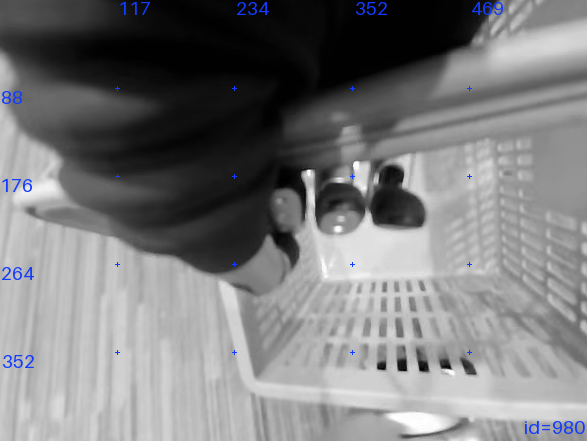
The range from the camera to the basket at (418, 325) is 290 mm.
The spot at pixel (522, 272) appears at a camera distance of 305 mm.
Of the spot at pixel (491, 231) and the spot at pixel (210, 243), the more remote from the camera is the spot at pixel (491, 231).
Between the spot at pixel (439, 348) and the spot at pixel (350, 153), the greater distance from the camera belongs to the spot at pixel (439, 348).
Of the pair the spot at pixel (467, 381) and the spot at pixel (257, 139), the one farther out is the spot at pixel (467, 381).
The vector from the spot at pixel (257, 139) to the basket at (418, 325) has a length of 293 mm.
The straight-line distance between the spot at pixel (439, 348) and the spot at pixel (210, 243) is 258 mm.
